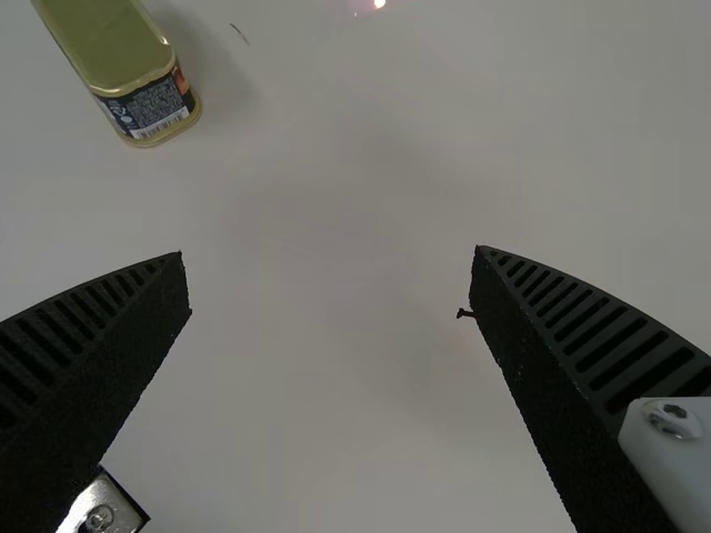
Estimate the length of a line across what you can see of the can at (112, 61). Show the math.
True size ≈ 5.0 cm
Opposite edges: (84, 81), (159, 30)
Size in the image = √((159 − 84)² + (81 − 30)²) = 91 px
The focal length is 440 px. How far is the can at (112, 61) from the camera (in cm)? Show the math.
Depth = focal length × true size / size in the image = 440 × 5.0 / 91 = 24.2 cm
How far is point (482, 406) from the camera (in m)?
0.247
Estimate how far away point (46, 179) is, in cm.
26.5
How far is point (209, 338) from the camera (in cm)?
24.6
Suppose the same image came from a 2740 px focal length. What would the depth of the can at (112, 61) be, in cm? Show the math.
Depth = focal length × true size / size in the image = 2740 × 5.0 / 91 = 150.5 cm
